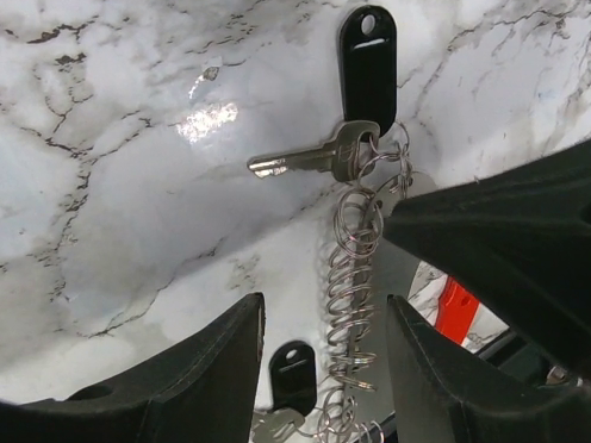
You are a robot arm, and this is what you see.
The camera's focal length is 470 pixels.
Question: Relative to the black tag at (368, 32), is the gripper positioned on the left or the right in this image?
Answer: left

Question: Does 8 inches of forward motion undershoot the black tag, in terms of where the gripper's fingertips end up?
Answer: No.

Question: In image coordinates, is the black tag located right or left of the silver key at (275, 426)?
Answer: right

